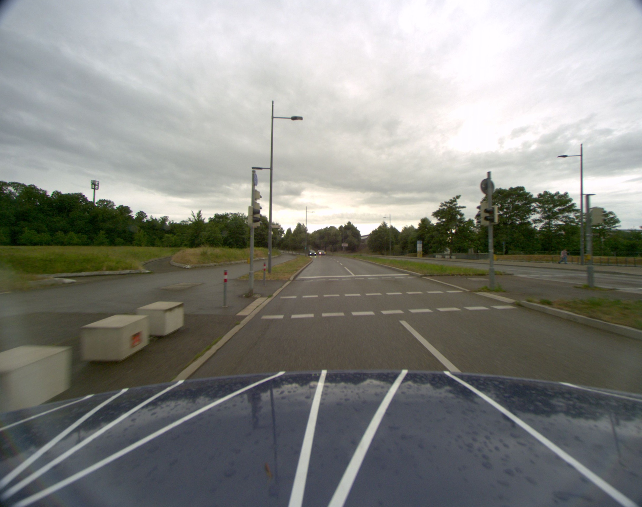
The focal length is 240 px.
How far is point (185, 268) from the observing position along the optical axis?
16624 millimetres

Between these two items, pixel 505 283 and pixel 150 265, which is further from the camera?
pixel 150 265

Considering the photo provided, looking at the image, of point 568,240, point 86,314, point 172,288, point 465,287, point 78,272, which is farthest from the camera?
point 568,240

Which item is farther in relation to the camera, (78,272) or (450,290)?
(78,272)

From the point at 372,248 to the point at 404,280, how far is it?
5690cm

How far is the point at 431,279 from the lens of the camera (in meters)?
12.3

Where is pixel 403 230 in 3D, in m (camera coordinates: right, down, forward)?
(24.28, -6.72, 69.61)

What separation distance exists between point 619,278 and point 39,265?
99.5 ft

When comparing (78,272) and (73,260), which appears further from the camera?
(73,260)

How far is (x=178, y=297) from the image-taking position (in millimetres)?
7984

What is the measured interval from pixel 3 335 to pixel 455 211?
4770cm

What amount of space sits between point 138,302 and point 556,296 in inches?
533

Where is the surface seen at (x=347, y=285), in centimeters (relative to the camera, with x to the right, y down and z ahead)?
(132, 156, 1161)

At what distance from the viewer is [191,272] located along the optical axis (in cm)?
1548

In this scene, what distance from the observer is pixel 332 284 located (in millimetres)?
11922

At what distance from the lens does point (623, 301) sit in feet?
24.0

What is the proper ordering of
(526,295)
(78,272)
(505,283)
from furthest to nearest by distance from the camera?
(78,272), (505,283), (526,295)

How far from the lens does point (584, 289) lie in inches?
385

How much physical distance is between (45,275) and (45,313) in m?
8.45

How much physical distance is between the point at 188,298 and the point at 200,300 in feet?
2.13

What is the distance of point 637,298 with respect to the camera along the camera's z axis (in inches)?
312

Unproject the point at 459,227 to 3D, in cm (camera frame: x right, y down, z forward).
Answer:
(2503, -466, 4251)

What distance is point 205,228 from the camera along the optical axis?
2410 inches
